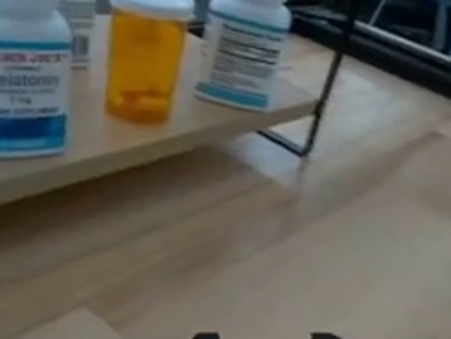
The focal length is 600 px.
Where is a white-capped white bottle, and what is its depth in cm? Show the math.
Location: (247, 23)
Edges: (206, 23), (285, 43)
Size in the image = √((285 - 206)² + (43 - 23)²) = 81 px
Physical size ≈ 5.1 cm
Distance = focal length × physical size / size in the image = 600 × 5.1 / 81 = 37.8 cm
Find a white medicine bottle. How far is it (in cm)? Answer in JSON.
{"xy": [11, 30], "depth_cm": 24.8}
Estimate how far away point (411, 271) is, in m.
0.37
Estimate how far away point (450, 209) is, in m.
0.46
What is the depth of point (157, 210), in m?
0.36
